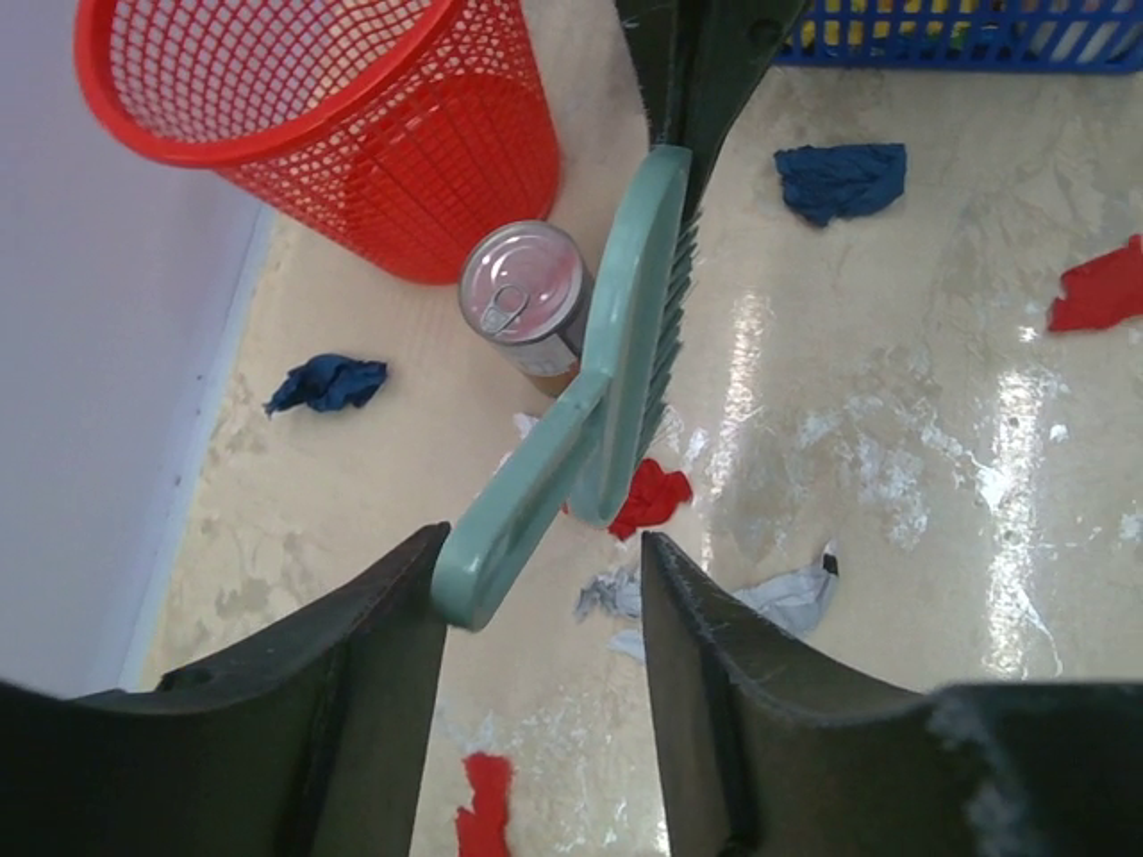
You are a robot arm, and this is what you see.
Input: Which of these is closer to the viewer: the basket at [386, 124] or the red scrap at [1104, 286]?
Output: The basket, by the look of it.
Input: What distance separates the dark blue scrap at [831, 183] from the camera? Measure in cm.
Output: 44.8cm, roughly.
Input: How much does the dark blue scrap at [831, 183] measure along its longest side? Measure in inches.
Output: About 2.9in, I think.
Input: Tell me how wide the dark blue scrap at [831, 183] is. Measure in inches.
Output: Around 1.7in, I'd say.
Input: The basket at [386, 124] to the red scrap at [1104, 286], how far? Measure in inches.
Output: It comes to 16.2in.
